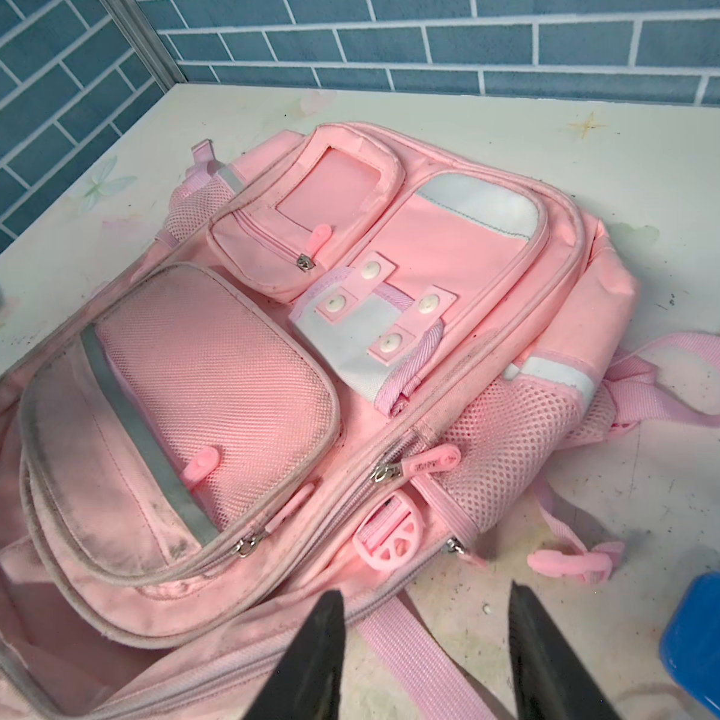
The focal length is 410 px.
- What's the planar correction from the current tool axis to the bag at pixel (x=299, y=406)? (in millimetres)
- Left: 62 mm, down: 24 mm
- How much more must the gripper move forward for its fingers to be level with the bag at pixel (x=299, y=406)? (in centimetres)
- 12.7 cm
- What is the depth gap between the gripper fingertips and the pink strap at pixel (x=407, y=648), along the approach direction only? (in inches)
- 2.8 in
